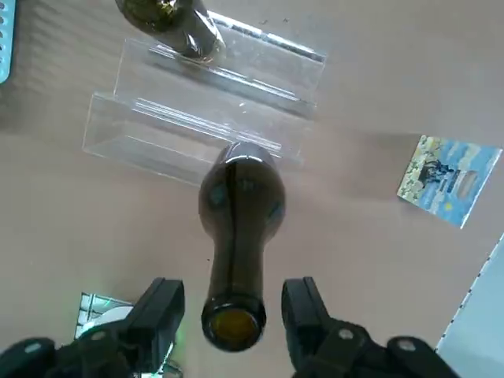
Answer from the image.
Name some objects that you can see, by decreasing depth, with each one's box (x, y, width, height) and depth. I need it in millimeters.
- shiny patterned card: [398, 135, 104, 93], 477 mm
- dark glass bottle: [116, 0, 104, 58], 310 mm

